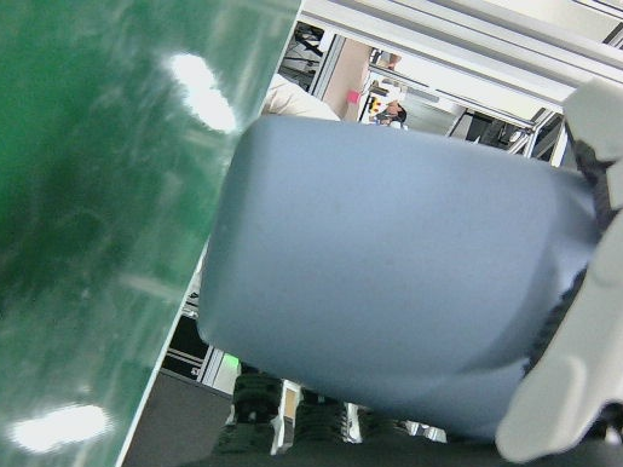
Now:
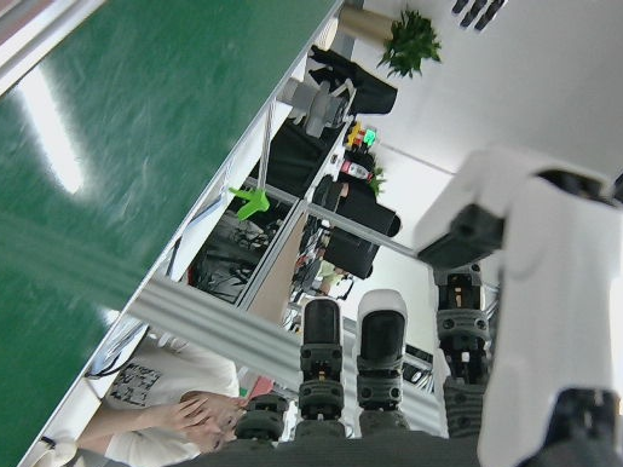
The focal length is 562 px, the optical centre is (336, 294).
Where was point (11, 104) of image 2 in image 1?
out of view
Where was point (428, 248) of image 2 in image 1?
moved
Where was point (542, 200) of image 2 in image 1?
moved
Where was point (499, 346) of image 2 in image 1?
moved
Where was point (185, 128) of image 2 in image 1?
out of view
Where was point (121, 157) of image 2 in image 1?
out of view
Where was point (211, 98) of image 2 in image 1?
out of view
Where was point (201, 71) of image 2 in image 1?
out of view
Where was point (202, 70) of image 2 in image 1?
out of view
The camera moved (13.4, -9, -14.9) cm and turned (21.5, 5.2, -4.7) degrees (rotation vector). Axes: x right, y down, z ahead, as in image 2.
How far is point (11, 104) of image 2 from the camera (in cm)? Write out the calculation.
Same point in image 1: out of view, so can't triangulate
Depth ≈ 26.3 cm
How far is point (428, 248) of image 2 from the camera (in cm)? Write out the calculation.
Same point in image 1: it moved, so can't triangulate
Depth ≈ 15.9 cm
